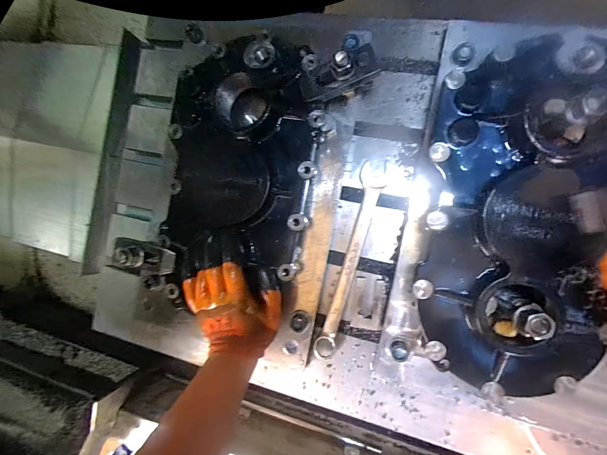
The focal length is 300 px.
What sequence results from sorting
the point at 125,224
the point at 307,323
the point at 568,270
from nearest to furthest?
the point at 568,270
the point at 307,323
the point at 125,224

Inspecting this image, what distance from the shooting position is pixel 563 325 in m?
0.331

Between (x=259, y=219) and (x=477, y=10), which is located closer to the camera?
(x=259, y=219)

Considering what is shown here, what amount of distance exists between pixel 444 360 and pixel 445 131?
0.286m

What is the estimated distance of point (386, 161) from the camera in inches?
17.45

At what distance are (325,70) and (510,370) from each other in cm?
43.6

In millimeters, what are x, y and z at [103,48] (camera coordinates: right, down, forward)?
(-532, -477, 809)

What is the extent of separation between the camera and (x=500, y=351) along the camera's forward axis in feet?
1.130

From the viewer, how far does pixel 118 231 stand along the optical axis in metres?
0.541

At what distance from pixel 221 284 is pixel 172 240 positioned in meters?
0.115

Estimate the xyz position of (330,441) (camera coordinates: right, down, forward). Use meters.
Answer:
(0.062, 0.480, 0.683)

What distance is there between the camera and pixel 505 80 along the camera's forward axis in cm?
35.1

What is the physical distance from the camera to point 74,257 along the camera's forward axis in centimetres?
72.8

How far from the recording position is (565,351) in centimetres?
33.4

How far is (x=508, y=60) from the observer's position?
34.5 centimetres

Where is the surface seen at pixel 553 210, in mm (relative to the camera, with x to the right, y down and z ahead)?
(266, -19, 324)

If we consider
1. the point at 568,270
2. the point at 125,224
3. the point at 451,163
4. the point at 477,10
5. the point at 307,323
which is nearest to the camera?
the point at 568,270

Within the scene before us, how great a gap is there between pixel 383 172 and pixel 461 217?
0.130 meters

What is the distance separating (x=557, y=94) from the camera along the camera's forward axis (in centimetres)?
33.8

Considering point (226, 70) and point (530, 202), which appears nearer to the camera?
point (530, 202)

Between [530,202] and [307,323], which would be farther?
[307,323]

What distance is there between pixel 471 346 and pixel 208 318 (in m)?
0.321

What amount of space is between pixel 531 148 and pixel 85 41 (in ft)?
3.222
